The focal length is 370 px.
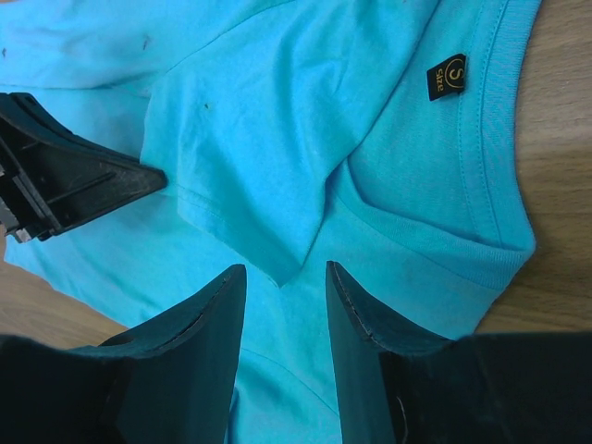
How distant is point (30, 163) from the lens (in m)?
0.250

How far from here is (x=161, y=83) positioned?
0.880 ft

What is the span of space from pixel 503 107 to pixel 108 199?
0.861ft

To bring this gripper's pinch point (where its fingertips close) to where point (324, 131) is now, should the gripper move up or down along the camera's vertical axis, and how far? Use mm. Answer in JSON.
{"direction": "up", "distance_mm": 69}

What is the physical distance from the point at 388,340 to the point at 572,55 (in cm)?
14.4

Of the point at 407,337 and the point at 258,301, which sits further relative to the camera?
the point at 258,301

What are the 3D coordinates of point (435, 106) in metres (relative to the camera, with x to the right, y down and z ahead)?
(0.064, -0.055, 0.170)

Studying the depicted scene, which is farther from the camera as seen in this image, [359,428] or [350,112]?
[350,112]

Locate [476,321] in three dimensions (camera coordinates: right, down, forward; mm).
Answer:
(85, 46, 173)

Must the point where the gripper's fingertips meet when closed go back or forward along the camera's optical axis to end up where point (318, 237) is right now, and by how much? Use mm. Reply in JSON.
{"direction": "forward", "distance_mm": 69}

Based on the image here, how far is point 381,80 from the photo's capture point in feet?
0.583

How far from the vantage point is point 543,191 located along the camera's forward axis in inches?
6.00

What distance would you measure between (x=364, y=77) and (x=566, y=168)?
0.097m

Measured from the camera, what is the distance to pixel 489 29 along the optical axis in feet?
0.503

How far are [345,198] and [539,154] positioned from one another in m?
0.092

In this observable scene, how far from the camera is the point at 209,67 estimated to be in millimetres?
241

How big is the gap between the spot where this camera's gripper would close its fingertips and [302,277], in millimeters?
81

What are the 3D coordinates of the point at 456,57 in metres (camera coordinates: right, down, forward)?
(0.069, -0.073, 0.158)

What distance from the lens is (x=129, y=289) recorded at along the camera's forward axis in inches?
14.00

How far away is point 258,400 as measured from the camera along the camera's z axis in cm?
25.8

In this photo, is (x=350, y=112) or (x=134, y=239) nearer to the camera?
(x=350, y=112)

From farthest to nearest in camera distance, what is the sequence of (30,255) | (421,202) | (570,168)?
1. (30,255)
2. (421,202)
3. (570,168)

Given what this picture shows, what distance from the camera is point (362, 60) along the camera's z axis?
179 mm

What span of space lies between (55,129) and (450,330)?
0.295 metres

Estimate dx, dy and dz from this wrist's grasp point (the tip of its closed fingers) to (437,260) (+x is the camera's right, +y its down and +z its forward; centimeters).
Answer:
(7.4, -0.2, 3.0)

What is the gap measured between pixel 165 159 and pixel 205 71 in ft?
0.239

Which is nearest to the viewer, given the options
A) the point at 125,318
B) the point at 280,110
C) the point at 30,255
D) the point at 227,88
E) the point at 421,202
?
the point at 421,202
